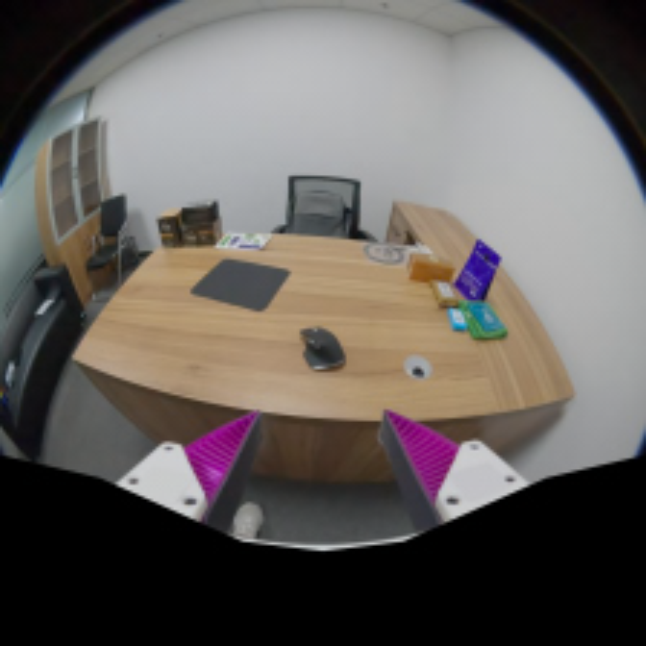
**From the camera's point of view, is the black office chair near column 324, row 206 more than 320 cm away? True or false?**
false

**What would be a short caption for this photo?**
Robot gripper facing a desk with a mouse

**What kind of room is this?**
An office

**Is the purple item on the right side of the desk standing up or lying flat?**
It is standing up, leaning back slightly.

